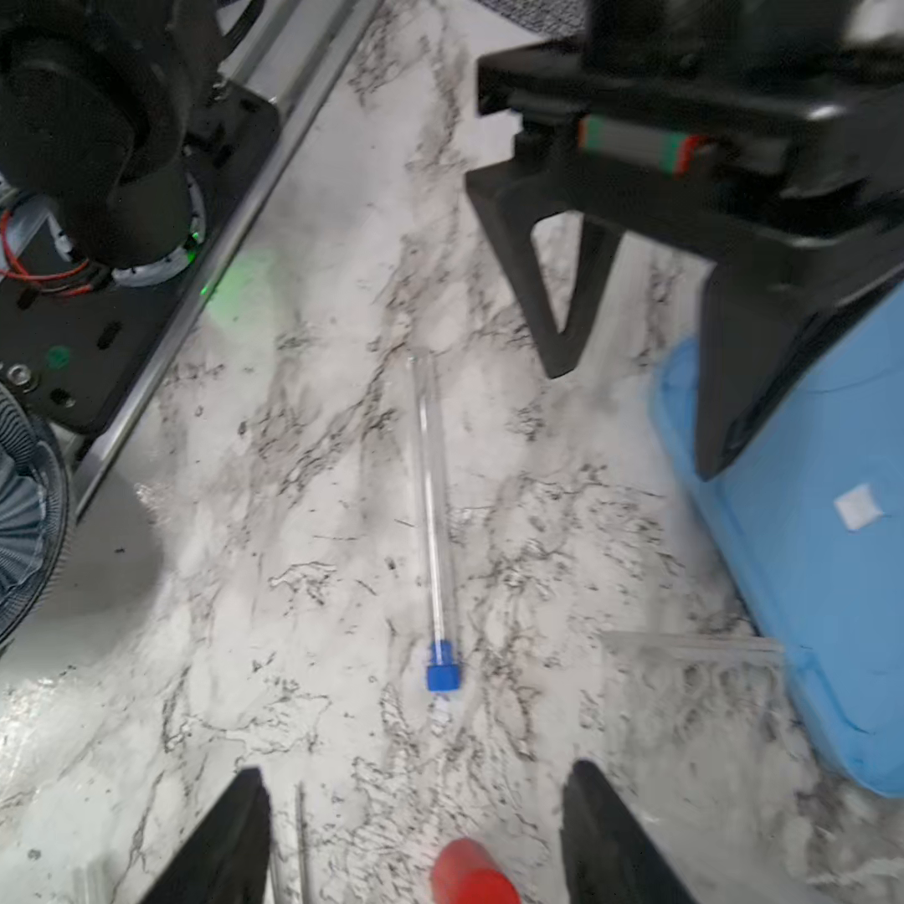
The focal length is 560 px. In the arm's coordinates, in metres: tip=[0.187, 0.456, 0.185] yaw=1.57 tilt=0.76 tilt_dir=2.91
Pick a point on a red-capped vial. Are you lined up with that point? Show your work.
Red-capped vial: pixel (477, 901)
Where the gripper would land if lowered vertically: (323, 703)
Error right in the image ~ 0.057 m
Error up in the image ~ -0.065 m
Image right, in the arm's axes = (cos(yaw), sin(yaw)) = (cos(1.57), sin(1.57)) = (0.001, 1.000)
Image up, in the arm's axes = (-sin(yaw), cos(yaw)) = (-1.000, 0.001)
Move = error right * image right + error up * image up = 0.057 * (0.001, 1.000) + (-0.065) * (-1.000, 0.001) = (0.065, 0.057) m
Target = tip + move = (0.187, 0.456) + (0.065, 0.057) = (0.252, 0.513) m
Length of the move = sqrt(0.065**2 + 0.057**2) = 0.086 m
Lined up (within 0.02 m)? 0.086 >= 0.02, so no
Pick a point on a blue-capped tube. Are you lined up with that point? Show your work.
Blue-capped tube: pixel (433, 524)
Where the gripper would land if lowered vertically: (323, 703)
Error right in the image ~ 0.051 m
Error up in the image ~ 0.078 m
Image right, in the arm's axes = (cos(yaw), sin(yaw)) = (cos(1.57), sin(1.57)) = (0.001, 1.000)
Image up, in the arm's axes = (-sin(yaw), cos(yaw)) = (-1.000, 0.001)
Move = error right * image right + error up * image up = 0.051 * (0.001, 1.000) + 0.078 * (-1.000, 0.001) = (-0.078, 0.051) m
Target = tip + move = (0.187, 0.456) + (-0.078, 0.051) = (0.109, 0.507) m
Length of the move = sqrt((-0.078)**2 + 0.051**2) = 0.093 m
Lined up (within 0.02 m)? 0.093 >= 0.02, so no
